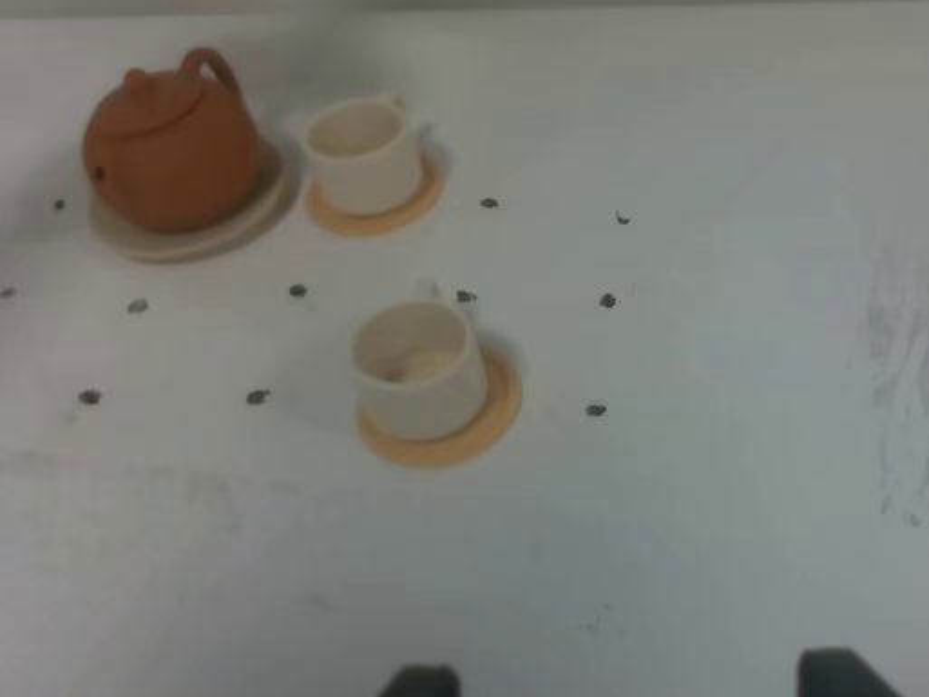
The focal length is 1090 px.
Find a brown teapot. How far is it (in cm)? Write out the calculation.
Position in the image: (171, 138)
Opposite edges: (90, 179), (250, 115)
Size in pixels = sqrt((250 - 90)^2 + (179 - 115)^2) = 172 px
Physical size: about 8.6 cm
Depth = focal length * physical size / size in pixels = 1090 * 8.6 / 172 = 54.5 cm
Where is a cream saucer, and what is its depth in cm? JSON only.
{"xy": [138, 245], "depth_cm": 57.2}
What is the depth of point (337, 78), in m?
0.682
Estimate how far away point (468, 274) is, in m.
0.549
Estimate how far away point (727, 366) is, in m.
0.490
